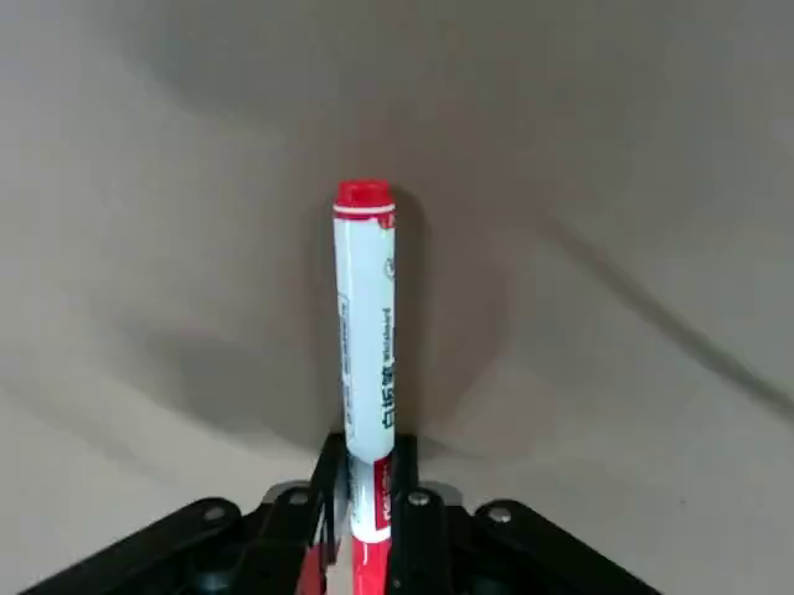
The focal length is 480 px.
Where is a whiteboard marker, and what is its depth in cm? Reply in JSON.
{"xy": [365, 205], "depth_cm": 10.6}
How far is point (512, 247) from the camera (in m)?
0.129
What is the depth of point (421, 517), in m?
0.101
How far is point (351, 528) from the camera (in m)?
0.154
